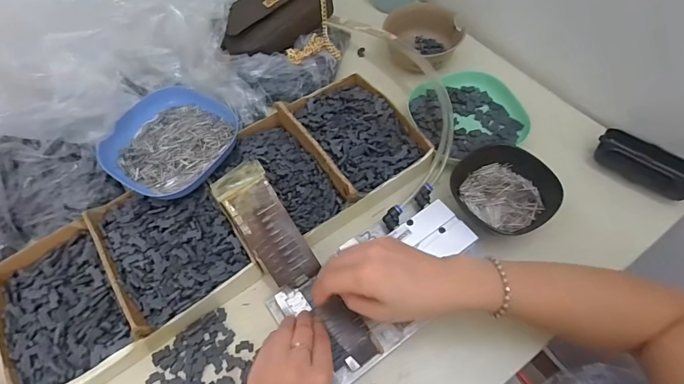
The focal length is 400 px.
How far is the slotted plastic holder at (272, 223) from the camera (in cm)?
41.7
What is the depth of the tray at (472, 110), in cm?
54.0
